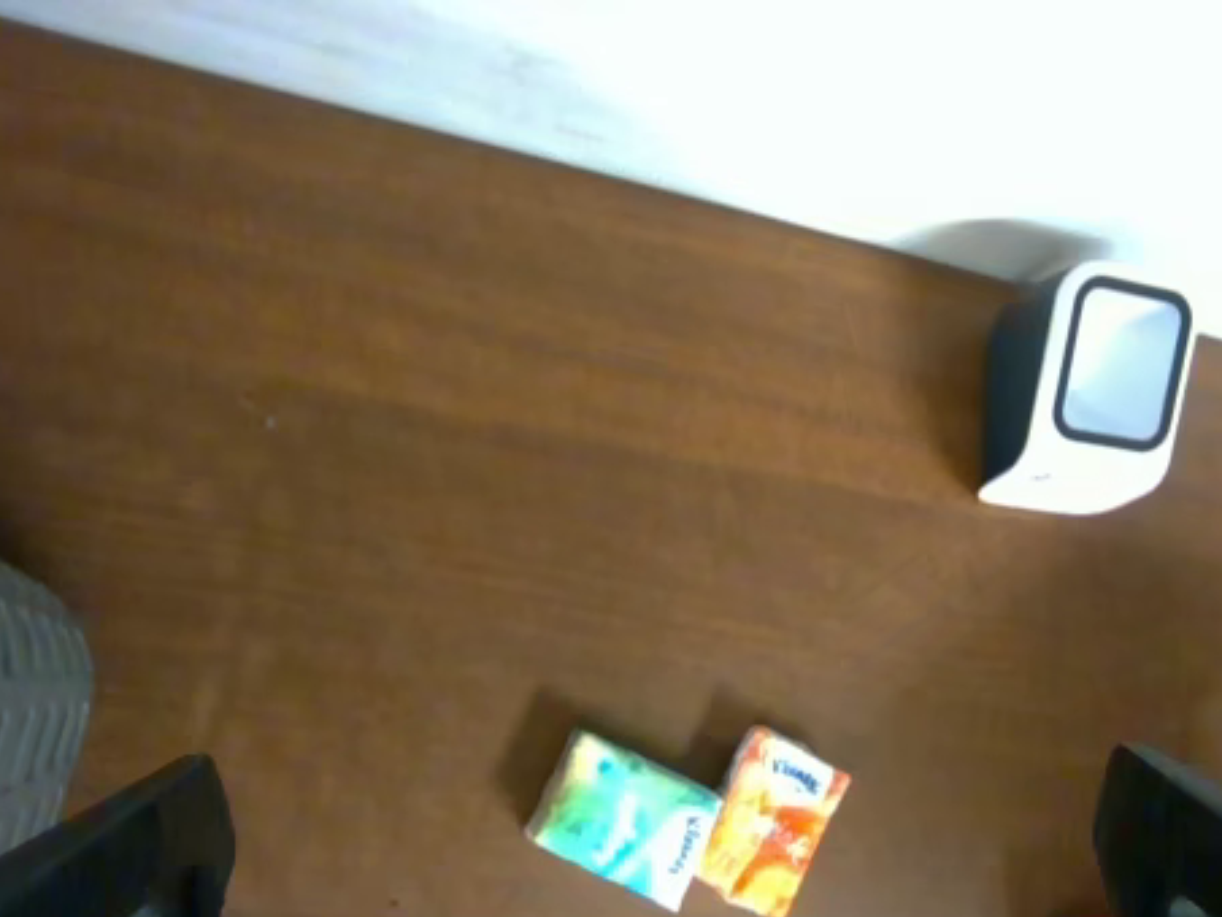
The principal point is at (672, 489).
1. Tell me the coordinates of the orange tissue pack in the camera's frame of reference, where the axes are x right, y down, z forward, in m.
(0.054, 0.141, 0.415)
